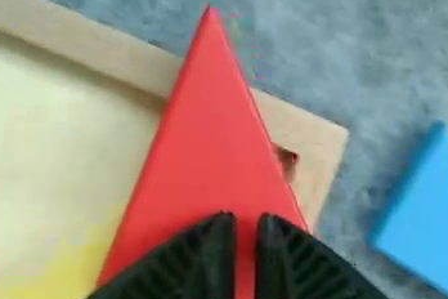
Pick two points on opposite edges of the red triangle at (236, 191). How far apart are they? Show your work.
Real size ≈ 4.0 cm
Endpoints: (147, 156), (304, 218)
Size in the image = √((304 − 147)² + (218 − 156)²) = 169 px
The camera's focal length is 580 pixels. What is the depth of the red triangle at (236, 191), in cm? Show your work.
Distance from the camera = focal length × real size / size in the image = 580 × 4.0 / 169 = 13.7 cm
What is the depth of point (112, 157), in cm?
14.1
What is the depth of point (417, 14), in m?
0.151
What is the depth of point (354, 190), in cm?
15.1
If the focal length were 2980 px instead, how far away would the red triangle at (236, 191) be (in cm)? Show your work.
Distance from the camera = focal length × real size / size in the image = 2980 × 4.0 / 169 = 70.5 cm
